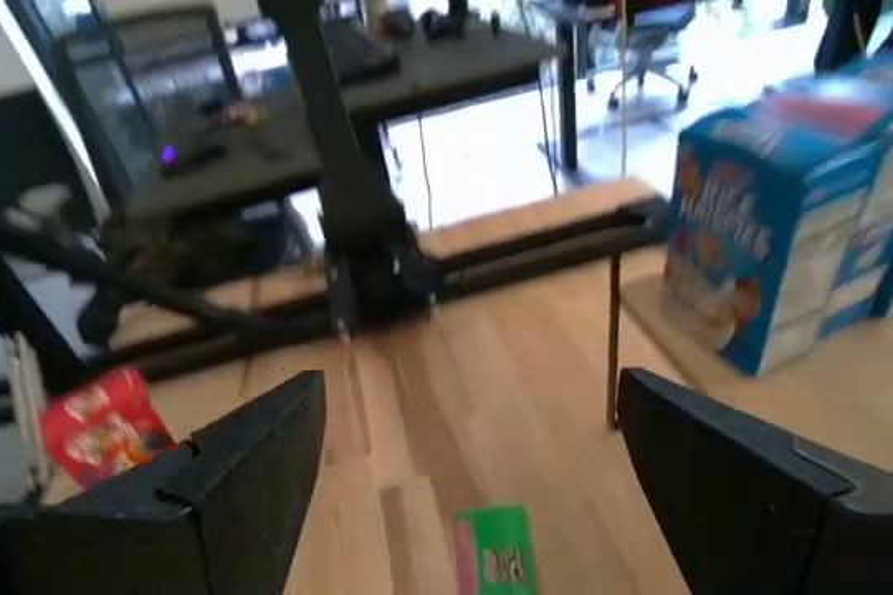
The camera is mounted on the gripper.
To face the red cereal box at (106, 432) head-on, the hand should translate 26.1 centimeters to the left and 18.9 centimeters down.
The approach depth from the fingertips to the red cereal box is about 25.5 centimeters.
